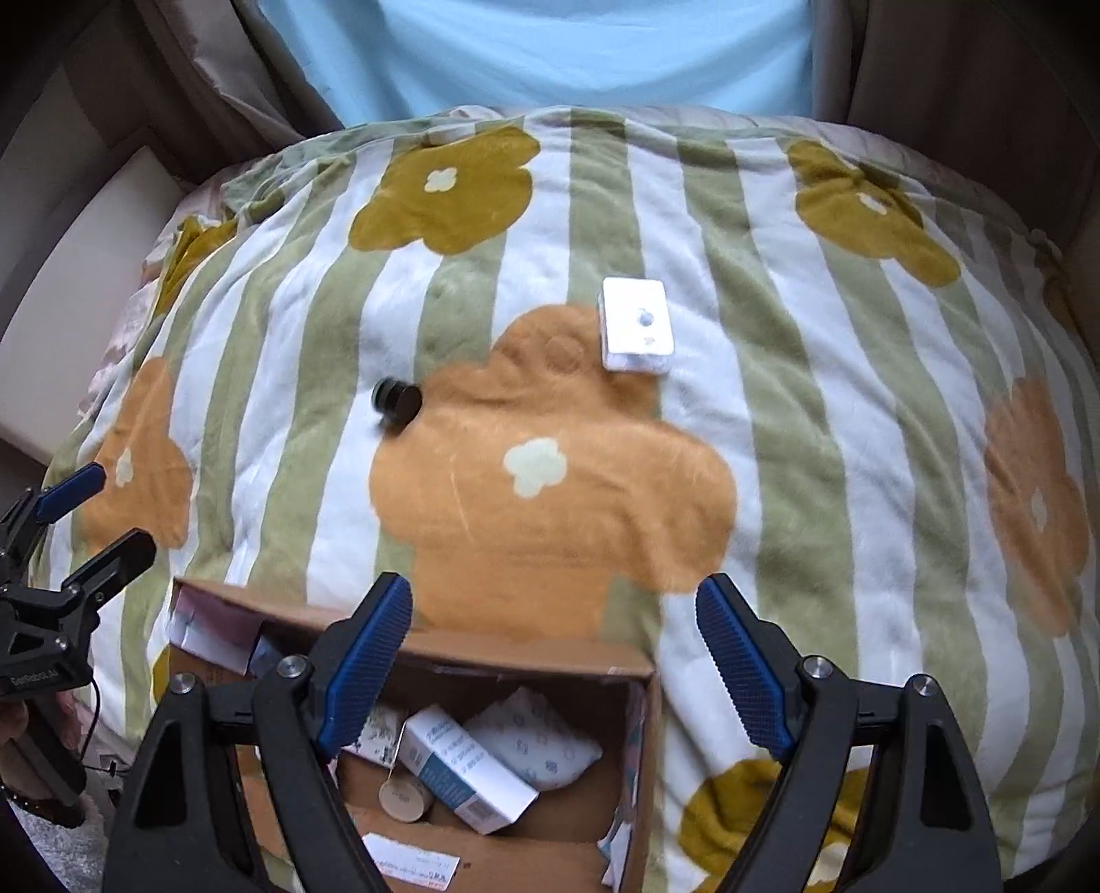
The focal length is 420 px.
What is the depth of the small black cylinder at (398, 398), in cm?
34.5
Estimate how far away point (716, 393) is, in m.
0.297
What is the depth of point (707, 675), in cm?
22.9
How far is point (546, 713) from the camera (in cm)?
22.0
